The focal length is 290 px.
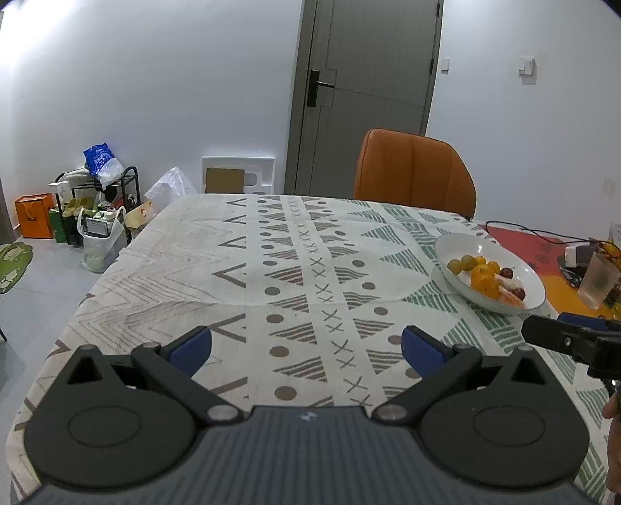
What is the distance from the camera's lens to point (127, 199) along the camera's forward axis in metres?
1.596

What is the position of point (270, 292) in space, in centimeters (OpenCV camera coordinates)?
(-4.6, 4.0, 34.6)

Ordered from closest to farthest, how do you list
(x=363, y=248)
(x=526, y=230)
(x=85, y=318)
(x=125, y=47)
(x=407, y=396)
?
(x=407, y=396) < (x=85, y=318) < (x=363, y=248) < (x=526, y=230) < (x=125, y=47)

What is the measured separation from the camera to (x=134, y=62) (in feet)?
4.091

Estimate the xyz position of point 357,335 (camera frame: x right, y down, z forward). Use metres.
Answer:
(0.053, 0.081, 0.300)

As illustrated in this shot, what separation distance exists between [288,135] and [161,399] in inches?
70.54

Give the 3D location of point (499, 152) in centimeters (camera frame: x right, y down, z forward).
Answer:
(88.8, -49.9, 105.8)

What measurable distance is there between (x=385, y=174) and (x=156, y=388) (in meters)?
0.877

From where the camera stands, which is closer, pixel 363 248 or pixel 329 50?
pixel 363 248

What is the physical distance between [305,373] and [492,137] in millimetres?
1409

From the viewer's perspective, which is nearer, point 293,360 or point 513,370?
point 513,370

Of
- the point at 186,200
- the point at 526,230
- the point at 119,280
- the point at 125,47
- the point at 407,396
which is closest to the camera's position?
the point at 407,396

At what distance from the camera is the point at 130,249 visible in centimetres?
38.1

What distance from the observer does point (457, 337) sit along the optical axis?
304mm

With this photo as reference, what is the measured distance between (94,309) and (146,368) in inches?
11.02

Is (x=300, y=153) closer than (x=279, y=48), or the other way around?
(x=279, y=48)

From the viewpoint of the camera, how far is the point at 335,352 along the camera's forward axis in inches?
10.92

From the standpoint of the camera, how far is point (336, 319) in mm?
319

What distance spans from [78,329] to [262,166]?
1631mm

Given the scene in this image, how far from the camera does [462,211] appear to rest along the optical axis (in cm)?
90.6

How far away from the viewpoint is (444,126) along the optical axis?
4.879 ft

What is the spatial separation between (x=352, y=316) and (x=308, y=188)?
1617 mm

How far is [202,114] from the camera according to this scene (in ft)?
5.007
